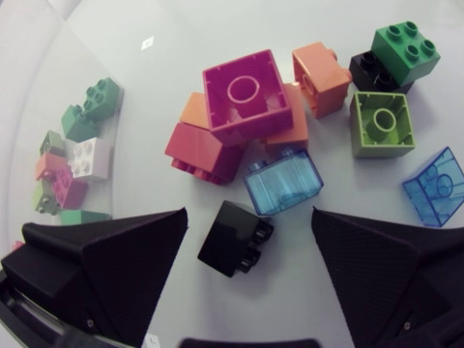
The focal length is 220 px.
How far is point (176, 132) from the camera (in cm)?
11.3
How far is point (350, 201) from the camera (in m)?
0.111
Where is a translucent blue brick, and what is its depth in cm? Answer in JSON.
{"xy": [282, 183], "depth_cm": 9.5}
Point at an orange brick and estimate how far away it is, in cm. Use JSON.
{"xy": [321, 76], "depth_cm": 10.1}
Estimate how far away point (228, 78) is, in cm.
9.2
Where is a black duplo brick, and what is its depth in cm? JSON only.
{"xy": [237, 238], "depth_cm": 9.1}
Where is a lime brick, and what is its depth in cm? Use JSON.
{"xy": [382, 124], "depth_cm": 10.6}
